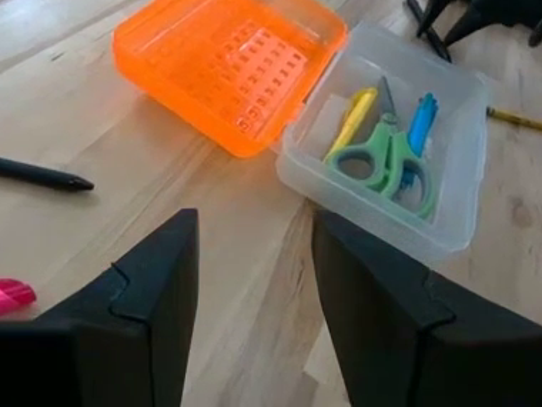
Query: which one closer to gripper, the yellow pen or the green-handled scissors?
Result: The green-handled scissors
